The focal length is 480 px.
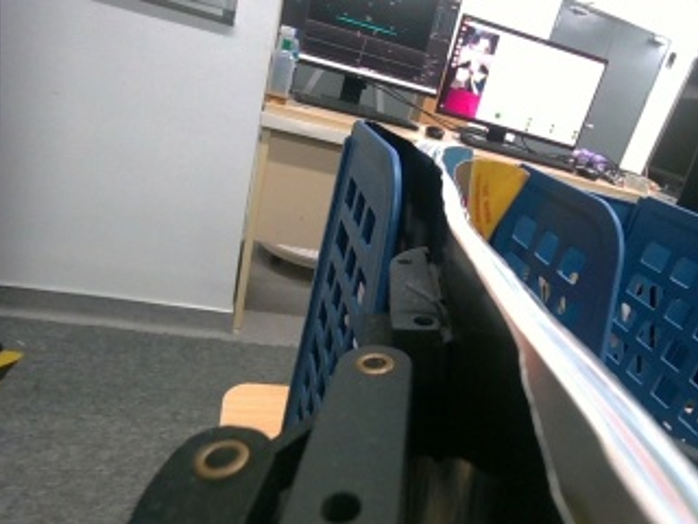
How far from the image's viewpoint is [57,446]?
108.7 centimetres

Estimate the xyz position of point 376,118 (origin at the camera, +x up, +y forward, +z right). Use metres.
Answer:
(0.500, 1.655, 0.098)

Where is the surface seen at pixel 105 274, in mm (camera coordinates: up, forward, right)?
(-36, 1496, -728)

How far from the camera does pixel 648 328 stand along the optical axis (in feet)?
0.750

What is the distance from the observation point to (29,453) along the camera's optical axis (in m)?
1.060

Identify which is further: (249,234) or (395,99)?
(395,99)

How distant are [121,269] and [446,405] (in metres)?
1.573

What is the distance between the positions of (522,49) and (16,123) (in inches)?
63.73

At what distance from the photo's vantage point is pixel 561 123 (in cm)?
184.9

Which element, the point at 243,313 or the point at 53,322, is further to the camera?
the point at 243,313

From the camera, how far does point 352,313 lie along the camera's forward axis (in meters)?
0.164

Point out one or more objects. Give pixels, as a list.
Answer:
- pages (542, 328)

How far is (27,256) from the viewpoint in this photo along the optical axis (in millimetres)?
1447

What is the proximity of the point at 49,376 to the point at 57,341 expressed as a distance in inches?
6.01

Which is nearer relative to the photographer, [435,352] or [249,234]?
[435,352]

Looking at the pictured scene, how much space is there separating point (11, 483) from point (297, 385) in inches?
41.29

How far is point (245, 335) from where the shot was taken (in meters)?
1.621

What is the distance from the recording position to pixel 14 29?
47.77 inches
